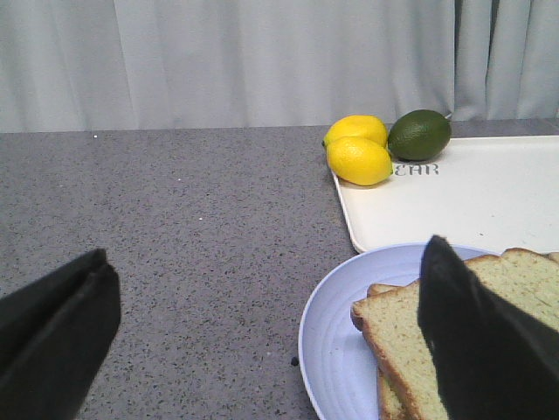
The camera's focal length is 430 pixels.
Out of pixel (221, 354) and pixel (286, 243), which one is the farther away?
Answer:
pixel (286, 243)
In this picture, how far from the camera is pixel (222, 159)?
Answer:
23.9 inches
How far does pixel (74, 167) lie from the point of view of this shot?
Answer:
23.4 inches
